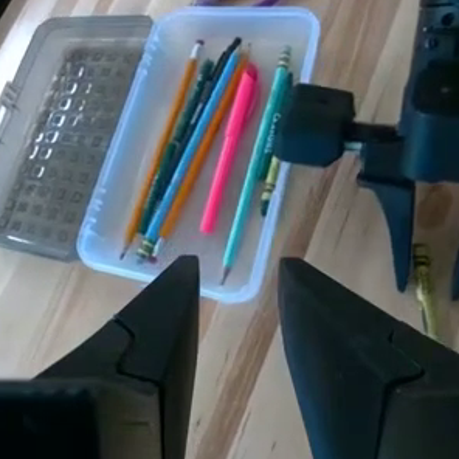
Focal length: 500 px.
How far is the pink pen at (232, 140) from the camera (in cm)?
39.3
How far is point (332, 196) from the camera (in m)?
0.338
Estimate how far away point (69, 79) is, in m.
0.469
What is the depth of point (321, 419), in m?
0.081
